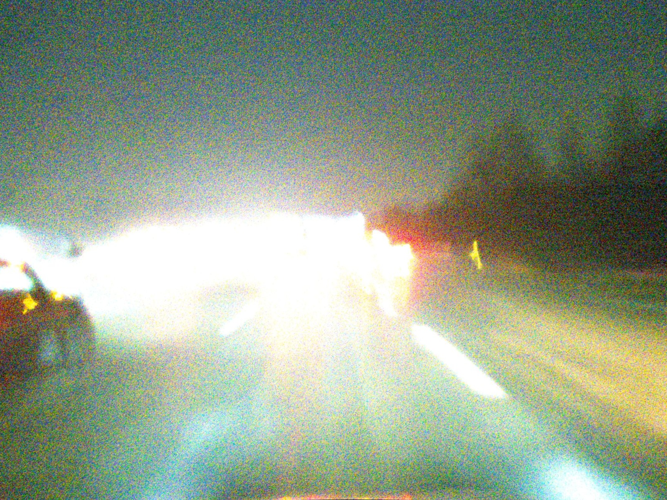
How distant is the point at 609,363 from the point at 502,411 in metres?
3.53

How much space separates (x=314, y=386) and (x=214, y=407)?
1400 millimetres

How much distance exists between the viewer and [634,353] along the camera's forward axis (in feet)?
34.2

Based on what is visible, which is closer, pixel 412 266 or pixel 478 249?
pixel 412 266

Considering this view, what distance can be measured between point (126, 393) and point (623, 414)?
5.05 m

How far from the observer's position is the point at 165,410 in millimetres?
6498

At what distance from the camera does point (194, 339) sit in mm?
11631

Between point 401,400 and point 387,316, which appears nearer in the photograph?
point 401,400

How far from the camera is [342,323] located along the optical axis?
46.3 ft

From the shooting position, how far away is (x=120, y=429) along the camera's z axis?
18.9 feet

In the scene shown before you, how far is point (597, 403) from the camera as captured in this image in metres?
6.87

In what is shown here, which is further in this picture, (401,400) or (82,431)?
(401,400)

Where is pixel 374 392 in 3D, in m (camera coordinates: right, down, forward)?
(0.45, 1.49, 7.36)

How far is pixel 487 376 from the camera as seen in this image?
824 cm

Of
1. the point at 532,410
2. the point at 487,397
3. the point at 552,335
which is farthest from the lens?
the point at 552,335

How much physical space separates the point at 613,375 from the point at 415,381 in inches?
106

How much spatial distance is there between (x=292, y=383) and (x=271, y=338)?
4.04 m

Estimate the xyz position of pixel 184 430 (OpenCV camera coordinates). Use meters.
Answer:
(-1.29, 1.49, 5.88)

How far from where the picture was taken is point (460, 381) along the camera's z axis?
26.2 feet

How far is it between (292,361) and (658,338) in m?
7.21

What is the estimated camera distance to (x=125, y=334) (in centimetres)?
1203

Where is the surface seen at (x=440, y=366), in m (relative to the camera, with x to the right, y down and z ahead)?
(1.43, 1.48, 8.94)

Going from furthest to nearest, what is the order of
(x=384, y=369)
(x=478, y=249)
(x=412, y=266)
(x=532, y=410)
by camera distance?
(x=478, y=249) > (x=412, y=266) > (x=384, y=369) > (x=532, y=410)
